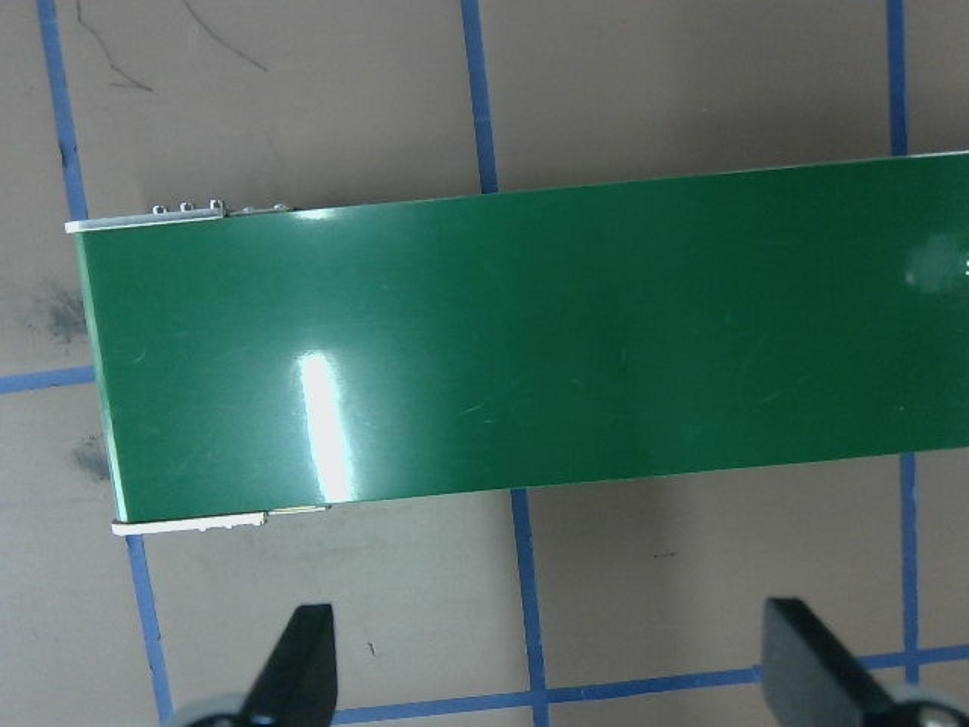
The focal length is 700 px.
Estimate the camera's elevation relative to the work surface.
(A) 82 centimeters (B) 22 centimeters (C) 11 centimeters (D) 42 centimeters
D
